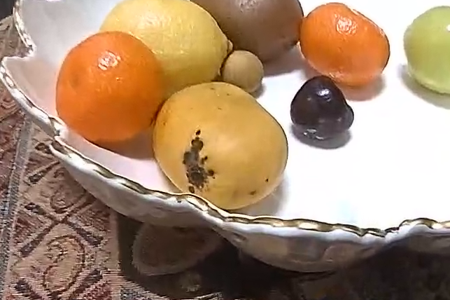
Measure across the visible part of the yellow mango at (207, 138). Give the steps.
Real span ≈ 5.2 cm
Endpoints: (155, 118), (285, 169)
Span in pixels = √((285 − 155)² + (169 − 118)²) = 140 px
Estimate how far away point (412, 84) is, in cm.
21.6
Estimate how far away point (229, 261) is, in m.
0.167
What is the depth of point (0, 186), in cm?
20.2
